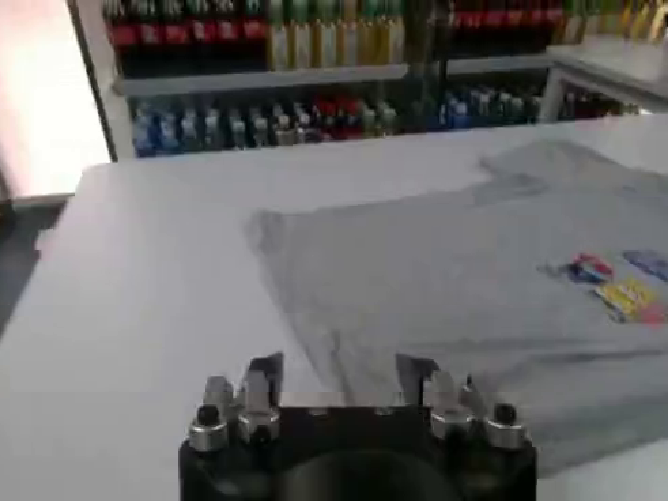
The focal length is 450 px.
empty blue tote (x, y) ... not in view
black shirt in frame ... no
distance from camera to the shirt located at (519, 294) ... 0.425 m
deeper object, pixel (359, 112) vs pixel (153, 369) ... pixel (359, 112)
